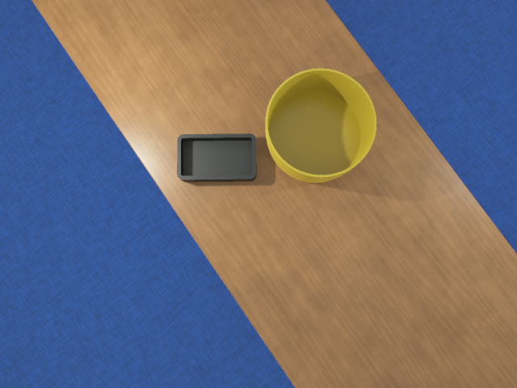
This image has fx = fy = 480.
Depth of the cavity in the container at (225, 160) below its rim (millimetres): 30 mm
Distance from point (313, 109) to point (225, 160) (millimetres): 223 mm
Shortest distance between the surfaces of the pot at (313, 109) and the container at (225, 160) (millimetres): 22 mm
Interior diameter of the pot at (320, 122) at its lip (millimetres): 208 mm
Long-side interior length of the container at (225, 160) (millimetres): 149 mm
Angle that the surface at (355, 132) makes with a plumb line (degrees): 90 deg
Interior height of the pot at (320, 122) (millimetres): 111 mm
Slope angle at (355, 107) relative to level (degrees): 85 deg
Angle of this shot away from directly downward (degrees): 6 deg
